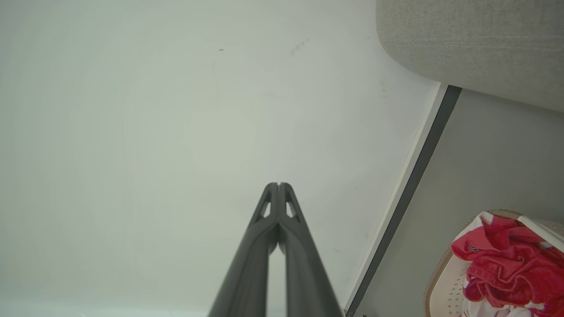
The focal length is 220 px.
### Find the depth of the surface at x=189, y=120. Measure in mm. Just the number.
536

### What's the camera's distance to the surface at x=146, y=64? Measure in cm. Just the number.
46.8

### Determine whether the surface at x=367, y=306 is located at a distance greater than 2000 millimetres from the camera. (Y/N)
N

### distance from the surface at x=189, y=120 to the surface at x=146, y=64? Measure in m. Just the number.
0.147

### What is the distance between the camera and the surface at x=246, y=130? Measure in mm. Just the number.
557

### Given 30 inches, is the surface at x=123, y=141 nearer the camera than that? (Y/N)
Y

